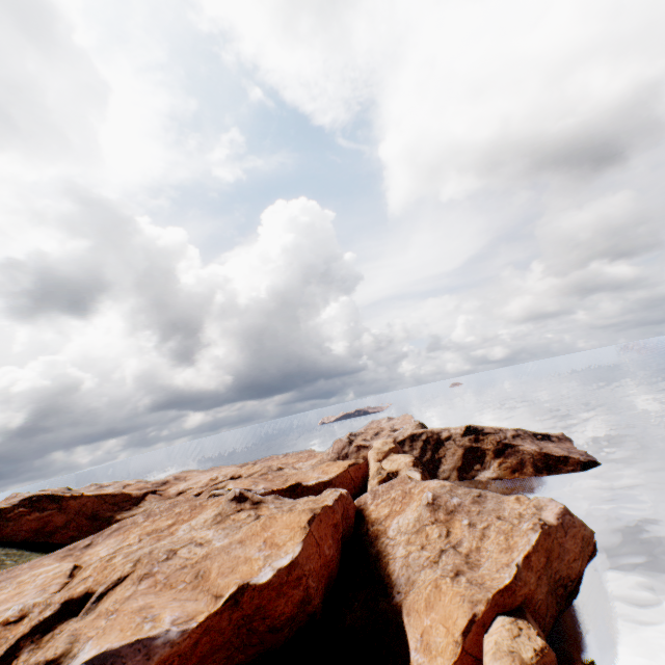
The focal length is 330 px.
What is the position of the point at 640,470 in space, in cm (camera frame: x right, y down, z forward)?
(4934, 2205, 5325)

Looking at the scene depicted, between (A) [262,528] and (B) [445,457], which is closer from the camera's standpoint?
(A) [262,528]

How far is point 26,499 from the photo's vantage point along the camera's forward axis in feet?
171

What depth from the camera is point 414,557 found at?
34.1 metres

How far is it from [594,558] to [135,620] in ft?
142

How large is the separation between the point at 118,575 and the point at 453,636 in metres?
27.6

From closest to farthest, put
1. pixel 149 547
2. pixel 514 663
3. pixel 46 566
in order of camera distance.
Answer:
pixel 514 663
pixel 149 547
pixel 46 566

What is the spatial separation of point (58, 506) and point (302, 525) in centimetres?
4764

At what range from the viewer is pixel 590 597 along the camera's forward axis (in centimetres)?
3028

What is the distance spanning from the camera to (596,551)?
33.0m

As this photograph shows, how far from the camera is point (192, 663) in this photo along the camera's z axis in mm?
21500

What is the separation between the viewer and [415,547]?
36250 mm

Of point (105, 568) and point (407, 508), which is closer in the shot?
point (105, 568)

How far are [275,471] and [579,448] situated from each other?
208 feet

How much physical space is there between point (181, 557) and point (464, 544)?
27.7 m

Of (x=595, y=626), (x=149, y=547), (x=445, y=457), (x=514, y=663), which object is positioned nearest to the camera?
(x=514, y=663)

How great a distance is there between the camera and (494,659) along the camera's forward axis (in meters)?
20.8

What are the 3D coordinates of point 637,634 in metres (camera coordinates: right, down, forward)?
(23.66, 23.42, 25.80)

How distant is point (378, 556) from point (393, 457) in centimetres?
2825

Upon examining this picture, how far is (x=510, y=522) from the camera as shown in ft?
108

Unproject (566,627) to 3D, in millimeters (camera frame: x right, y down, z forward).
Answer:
(19632, 24682, 27859)

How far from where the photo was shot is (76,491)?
70.1m
